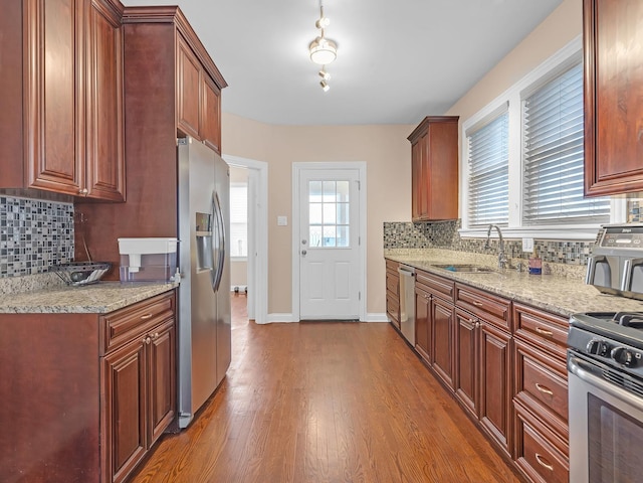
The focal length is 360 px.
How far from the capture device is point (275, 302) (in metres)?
4.79

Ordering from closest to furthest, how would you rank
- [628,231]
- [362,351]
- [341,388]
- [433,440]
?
[628,231] → [433,440] → [341,388] → [362,351]

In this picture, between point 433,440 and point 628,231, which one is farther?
point 433,440

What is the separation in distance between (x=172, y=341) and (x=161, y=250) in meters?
0.54

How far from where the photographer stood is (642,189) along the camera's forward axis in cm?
139

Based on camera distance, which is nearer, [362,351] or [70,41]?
[70,41]

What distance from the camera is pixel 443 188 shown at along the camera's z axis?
3980 mm

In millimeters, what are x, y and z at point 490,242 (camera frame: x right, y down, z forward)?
(1526, 5, 3240)

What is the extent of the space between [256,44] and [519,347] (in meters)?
2.69

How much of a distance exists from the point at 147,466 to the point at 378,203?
378cm

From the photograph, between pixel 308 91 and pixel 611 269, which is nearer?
pixel 611 269

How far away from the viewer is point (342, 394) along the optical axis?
2.62 m

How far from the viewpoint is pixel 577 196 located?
88.0 inches

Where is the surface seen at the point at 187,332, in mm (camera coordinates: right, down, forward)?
(-803, 544, 2150)

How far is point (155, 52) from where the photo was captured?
2129 millimetres

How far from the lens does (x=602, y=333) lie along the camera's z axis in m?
1.12

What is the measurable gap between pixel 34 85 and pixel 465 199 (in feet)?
11.8

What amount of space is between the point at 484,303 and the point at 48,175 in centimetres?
226

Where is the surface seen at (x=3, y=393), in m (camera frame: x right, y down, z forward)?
(-1.28, 0.61, 1.45)

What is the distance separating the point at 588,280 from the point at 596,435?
0.75 metres

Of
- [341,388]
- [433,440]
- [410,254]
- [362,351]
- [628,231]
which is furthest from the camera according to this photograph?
[410,254]

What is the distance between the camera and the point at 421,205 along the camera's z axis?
4.25 meters

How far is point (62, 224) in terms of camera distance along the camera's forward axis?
2.12 m
